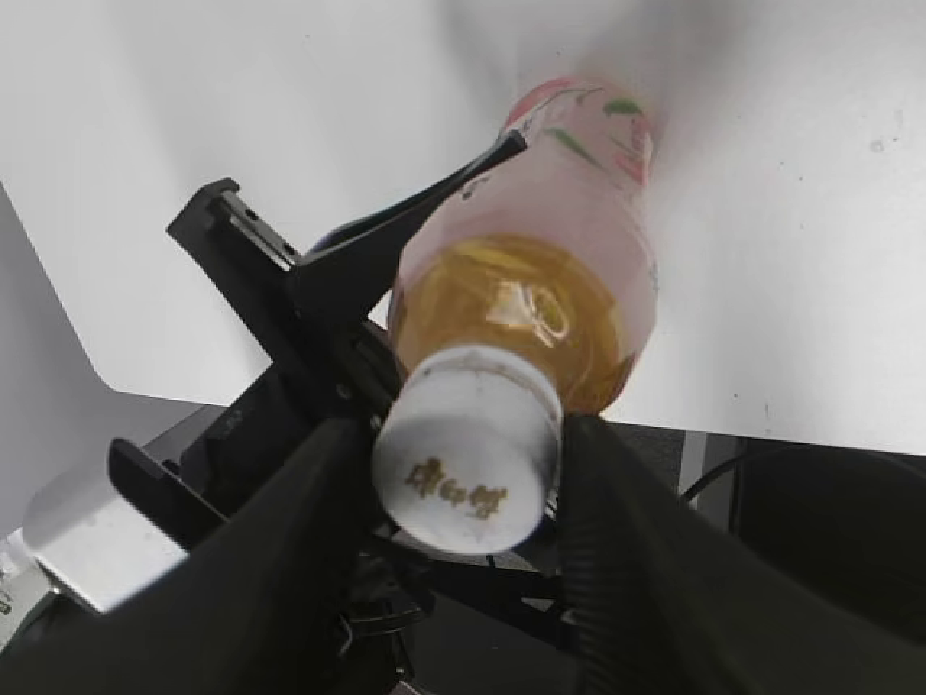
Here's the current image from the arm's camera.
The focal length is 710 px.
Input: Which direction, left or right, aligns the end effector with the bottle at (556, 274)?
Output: Right!
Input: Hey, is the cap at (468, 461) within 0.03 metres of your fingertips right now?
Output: yes
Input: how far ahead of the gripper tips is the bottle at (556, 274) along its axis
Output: The bottle at (556, 274) is 0.03 metres ahead.
